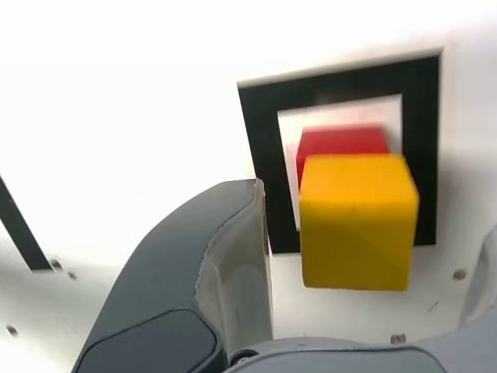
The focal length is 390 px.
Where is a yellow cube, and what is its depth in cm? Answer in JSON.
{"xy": [357, 222], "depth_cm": 14.2}
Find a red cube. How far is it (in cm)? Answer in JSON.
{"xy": [340, 141], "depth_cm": 18.5}
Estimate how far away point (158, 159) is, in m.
0.23
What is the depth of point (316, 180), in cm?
15.2
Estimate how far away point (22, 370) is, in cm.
36.8
